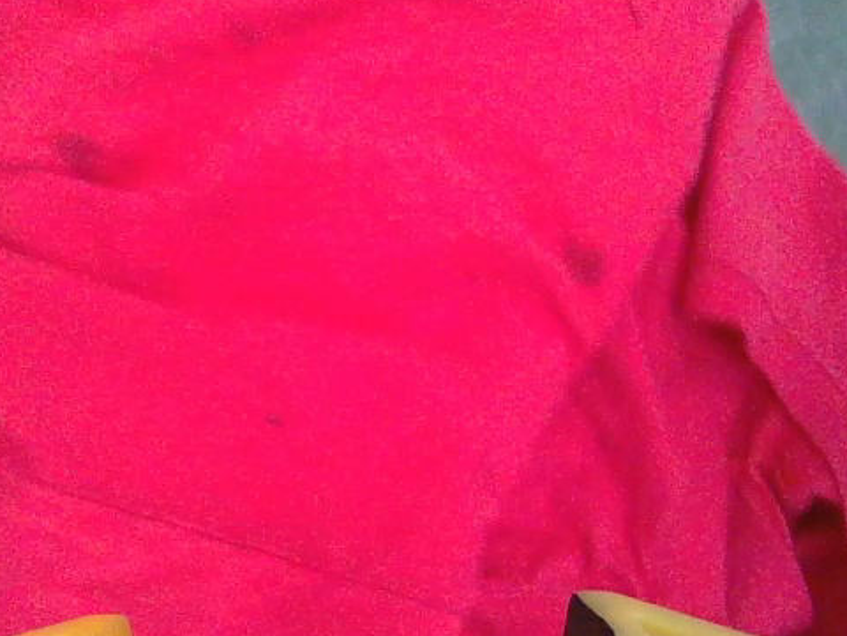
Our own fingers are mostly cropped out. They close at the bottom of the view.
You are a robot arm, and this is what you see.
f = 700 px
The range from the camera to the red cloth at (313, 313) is 22.8 centimeters.
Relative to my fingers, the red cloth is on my left.
